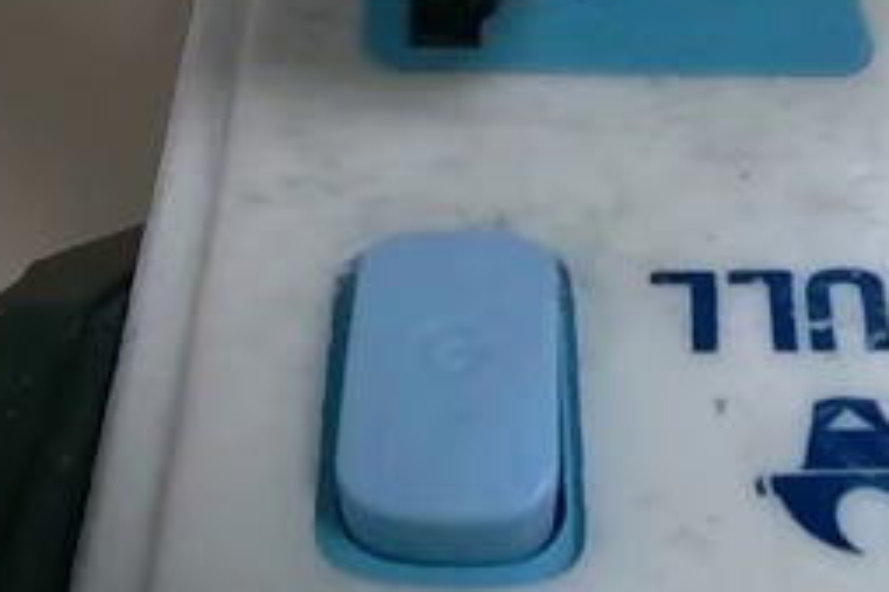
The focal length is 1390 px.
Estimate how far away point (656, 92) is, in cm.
8.5
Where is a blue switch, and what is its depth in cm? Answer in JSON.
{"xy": [449, 436], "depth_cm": 6.7}
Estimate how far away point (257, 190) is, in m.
0.081
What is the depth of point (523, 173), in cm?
8.1
